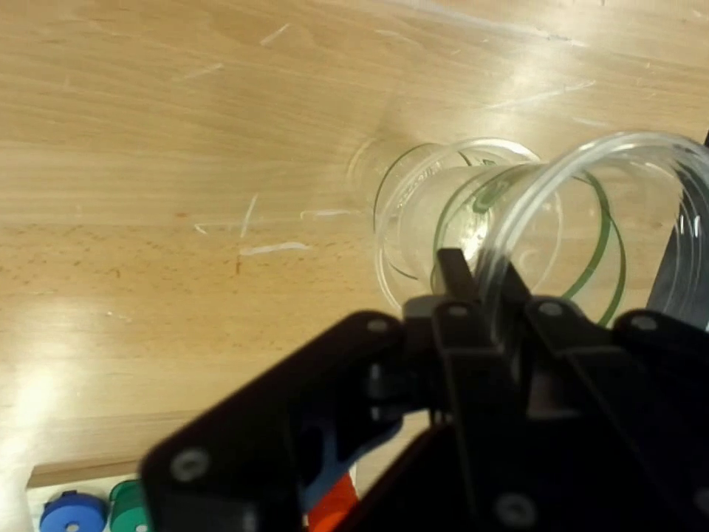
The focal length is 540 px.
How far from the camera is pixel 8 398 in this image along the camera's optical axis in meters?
0.333

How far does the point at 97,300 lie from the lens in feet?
1.057

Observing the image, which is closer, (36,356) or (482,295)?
(482,295)

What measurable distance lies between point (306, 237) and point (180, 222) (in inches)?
2.89

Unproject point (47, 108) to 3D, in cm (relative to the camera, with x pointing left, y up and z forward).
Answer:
(15.2, 7.8, 27.9)

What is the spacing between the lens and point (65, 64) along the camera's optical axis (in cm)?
27.4

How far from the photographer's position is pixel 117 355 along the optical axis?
0.339 metres

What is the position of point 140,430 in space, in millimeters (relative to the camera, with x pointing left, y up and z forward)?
(140, -108, 364)

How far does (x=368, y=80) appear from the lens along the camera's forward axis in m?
0.313

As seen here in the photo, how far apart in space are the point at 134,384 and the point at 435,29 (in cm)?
28.3

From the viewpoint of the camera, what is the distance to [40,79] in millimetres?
273

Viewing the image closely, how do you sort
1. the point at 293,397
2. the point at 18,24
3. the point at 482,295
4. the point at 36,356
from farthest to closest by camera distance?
the point at 36,356 → the point at 18,24 → the point at 482,295 → the point at 293,397

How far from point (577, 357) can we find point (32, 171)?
11.31 inches

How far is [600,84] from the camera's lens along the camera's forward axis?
351 millimetres

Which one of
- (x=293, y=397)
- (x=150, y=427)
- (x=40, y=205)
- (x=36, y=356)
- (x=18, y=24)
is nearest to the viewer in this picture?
(x=293, y=397)

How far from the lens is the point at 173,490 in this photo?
0.252 feet

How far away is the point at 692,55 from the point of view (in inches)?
14.20

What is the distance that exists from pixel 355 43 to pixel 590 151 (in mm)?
185

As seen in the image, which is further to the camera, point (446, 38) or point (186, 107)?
point (446, 38)

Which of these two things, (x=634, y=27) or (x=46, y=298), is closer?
(x=46, y=298)

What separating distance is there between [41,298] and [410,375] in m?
0.268

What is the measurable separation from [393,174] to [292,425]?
0.263 meters

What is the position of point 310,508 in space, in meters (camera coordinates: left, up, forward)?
(0.007, -0.038, 0.085)
